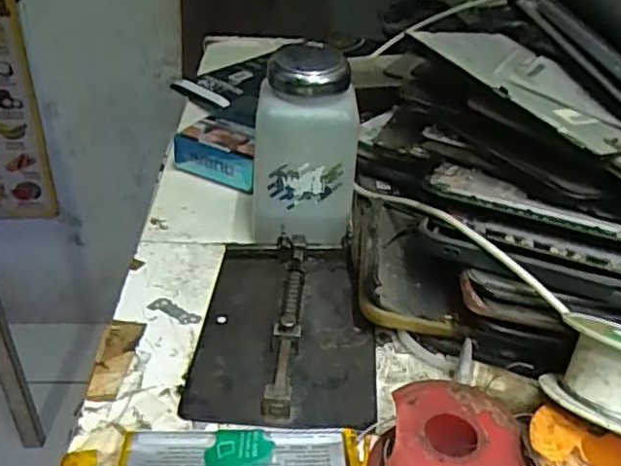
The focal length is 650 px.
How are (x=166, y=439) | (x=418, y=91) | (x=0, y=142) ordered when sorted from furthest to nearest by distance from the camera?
(x=0, y=142) > (x=418, y=91) > (x=166, y=439)

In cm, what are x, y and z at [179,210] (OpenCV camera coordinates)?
(-8.0, -1.4, 39.8)

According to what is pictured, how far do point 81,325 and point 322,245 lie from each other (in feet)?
4.92

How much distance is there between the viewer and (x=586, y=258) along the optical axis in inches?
10.90

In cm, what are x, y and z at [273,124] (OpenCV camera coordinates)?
(-1.9, -5.5, 32.9)

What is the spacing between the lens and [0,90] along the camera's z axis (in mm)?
1410

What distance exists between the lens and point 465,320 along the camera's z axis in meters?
0.29

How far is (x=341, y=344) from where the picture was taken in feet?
0.97

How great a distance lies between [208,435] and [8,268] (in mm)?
1534

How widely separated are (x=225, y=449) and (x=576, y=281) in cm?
15.8

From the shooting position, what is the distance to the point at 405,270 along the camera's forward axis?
31.8cm

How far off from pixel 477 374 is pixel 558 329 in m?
0.04

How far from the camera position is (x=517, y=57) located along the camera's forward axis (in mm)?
330

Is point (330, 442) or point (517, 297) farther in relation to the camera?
point (517, 297)

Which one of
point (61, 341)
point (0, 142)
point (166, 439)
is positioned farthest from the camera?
point (61, 341)

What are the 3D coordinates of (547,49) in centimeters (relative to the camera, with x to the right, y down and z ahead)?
(12.4, -9.6, 34.2)

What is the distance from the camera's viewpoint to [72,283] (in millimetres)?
1656

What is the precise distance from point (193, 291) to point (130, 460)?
0.11 meters

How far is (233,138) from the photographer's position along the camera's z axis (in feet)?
1.37

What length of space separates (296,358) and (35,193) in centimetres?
139.7

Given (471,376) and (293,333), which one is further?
(293,333)

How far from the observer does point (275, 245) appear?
1.136 ft

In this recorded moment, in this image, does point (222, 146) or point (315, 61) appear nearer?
point (315, 61)
